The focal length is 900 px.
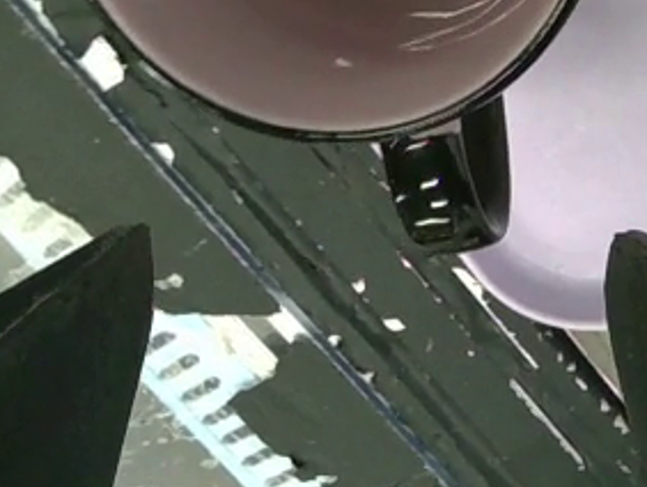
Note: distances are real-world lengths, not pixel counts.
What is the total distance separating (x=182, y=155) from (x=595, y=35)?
0.122 m

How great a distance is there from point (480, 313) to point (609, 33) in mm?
94

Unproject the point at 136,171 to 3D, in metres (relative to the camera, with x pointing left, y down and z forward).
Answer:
(0.055, -0.022, 0.272)

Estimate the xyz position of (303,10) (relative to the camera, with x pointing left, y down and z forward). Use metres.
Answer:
(0.004, -0.047, 0.180)

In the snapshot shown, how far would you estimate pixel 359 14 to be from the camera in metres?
0.185

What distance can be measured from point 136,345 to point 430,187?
0.185ft

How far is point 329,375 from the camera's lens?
29.2 cm

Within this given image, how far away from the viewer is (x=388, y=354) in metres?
0.284

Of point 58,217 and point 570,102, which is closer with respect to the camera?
point 570,102

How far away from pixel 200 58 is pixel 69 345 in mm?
59

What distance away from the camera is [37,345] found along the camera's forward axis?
10.6cm

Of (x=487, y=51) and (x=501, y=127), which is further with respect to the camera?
(x=501, y=127)

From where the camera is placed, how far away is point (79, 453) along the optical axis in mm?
121

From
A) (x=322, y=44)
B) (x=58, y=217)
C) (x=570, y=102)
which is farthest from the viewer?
(x=58, y=217)

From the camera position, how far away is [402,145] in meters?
0.159

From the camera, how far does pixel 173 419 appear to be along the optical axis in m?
0.322

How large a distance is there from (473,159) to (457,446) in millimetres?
156

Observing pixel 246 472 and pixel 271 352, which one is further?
pixel 246 472

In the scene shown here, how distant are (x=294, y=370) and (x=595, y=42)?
0.465 ft

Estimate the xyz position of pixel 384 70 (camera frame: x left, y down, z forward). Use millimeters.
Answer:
(-11, -31, 156)

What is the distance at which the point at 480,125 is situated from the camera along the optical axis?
16.5 cm

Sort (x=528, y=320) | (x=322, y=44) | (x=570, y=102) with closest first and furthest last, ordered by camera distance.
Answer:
(x=322, y=44)
(x=570, y=102)
(x=528, y=320)

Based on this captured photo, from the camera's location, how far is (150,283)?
156mm
